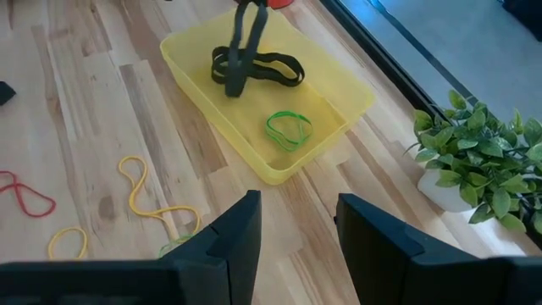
If you want to line up with the shallow translucent yellow plastic bin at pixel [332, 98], is it a left or a right move?
Right.
Ignoring left-right and up-down, how far ahead of the fingers along the tool axis is the shallow translucent yellow plastic bin (mm)?
Roughly 335mm.
